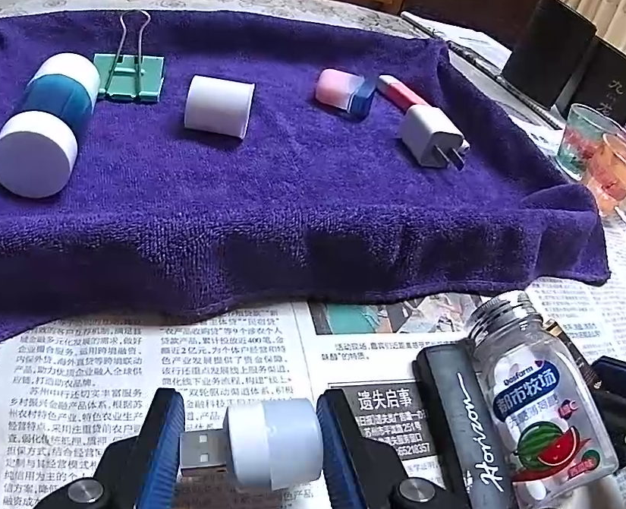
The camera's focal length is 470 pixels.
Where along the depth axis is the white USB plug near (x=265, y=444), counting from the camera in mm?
91 millimeters.
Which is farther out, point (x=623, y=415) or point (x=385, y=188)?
Point (x=385, y=188).
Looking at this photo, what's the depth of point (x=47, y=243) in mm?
119 millimeters.
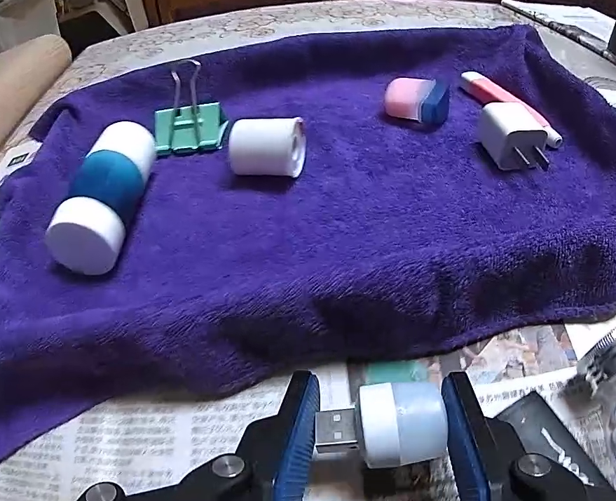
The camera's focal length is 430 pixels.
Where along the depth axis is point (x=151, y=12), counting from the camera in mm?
1698 millimeters.
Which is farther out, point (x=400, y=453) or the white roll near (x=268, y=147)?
The white roll near (x=268, y=147).
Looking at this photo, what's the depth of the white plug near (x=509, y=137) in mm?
186 millimeters.
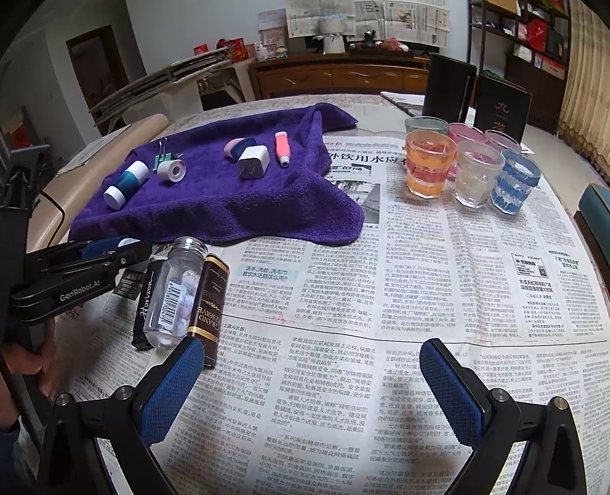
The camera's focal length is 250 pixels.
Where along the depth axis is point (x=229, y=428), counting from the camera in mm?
111 millimeters.
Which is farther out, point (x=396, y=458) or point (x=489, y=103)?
Point (x=489, y=103).
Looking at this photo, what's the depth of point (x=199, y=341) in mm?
102 millimeters.
